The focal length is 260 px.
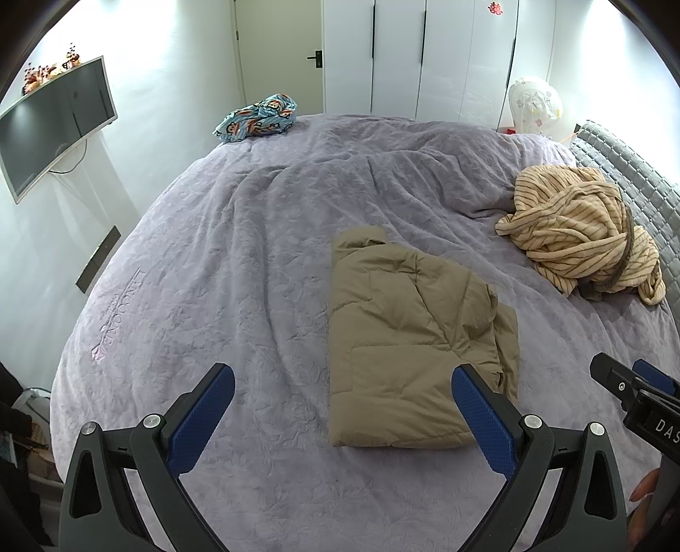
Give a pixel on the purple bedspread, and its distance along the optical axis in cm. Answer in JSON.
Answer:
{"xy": [238, 263], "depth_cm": 51.2}

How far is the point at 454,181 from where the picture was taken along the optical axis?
0.686 metres

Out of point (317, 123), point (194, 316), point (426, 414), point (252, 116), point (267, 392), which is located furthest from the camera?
point (317, 123)

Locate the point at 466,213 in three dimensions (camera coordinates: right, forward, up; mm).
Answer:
(374, 705, 229)

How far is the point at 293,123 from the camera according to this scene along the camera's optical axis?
108.5cm

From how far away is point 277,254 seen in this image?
22.23 inches

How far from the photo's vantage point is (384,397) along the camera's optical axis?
0.291m

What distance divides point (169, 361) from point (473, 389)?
1.631ft

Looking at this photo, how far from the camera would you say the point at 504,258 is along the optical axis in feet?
1.925

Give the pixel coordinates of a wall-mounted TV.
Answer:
(51, 123)

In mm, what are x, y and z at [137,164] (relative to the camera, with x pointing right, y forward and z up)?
(-1288, 1131, 786)

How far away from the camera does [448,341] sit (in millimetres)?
328

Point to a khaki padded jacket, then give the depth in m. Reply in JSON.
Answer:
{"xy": [407, 339], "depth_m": 0.331}

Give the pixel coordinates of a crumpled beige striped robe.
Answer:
(582, 234)

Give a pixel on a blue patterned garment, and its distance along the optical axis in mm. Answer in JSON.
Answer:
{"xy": [257, 116], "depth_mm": 932}

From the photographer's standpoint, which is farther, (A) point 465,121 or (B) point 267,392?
(A) point 465,121

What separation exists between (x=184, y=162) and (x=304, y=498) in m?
2.193

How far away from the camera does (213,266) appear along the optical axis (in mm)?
529

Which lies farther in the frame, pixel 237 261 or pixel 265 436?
pixel 237 261

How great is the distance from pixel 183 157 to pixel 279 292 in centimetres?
185.6

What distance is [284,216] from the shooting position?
2.077 feet

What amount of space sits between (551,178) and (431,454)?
768 mm
